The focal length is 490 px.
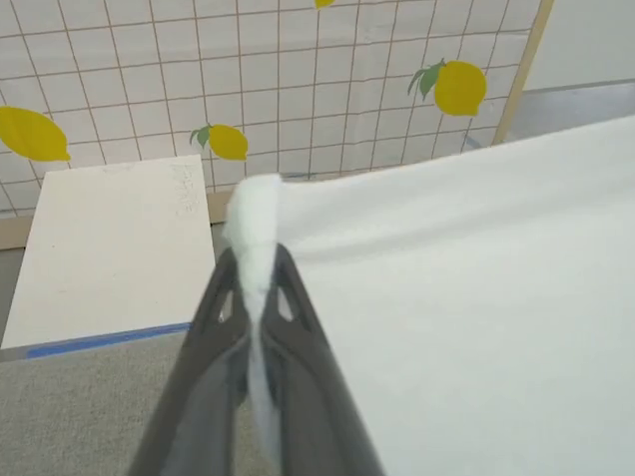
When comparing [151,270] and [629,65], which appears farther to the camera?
[629,65]

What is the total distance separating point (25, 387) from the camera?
20.4 centimetres

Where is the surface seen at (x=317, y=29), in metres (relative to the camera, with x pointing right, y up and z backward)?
(-0.001, 0.262, -0.618)

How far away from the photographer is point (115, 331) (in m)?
0.480

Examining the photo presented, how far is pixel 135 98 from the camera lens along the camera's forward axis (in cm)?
60.9

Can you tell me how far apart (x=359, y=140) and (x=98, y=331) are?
469mm

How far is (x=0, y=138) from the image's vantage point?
0.591 metres

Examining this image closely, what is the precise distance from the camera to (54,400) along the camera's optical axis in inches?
7.87

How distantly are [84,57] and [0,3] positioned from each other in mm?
104

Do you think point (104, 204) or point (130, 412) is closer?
point (130, 412)

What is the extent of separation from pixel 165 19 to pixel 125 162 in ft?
0.701

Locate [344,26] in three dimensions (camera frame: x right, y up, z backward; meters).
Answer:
(0.033, 0.268, -0.627)

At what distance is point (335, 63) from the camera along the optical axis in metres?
0.659

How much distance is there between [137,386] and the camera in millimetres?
210

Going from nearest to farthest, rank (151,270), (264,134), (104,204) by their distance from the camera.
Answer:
(151,270), (104,204), (264,134)

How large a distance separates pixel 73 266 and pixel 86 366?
1.193ft

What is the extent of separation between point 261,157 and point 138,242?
0.801 feet

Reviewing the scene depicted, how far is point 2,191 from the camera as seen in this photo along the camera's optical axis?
648mm

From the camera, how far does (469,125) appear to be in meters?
0.796

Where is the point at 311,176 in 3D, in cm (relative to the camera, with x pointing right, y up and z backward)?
(-1.3, 9.8, -77.9)

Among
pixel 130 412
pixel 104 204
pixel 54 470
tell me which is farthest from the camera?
pixel 104 204

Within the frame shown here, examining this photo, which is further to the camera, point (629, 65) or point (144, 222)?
point (629, 65)

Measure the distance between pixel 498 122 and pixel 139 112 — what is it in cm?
54.2
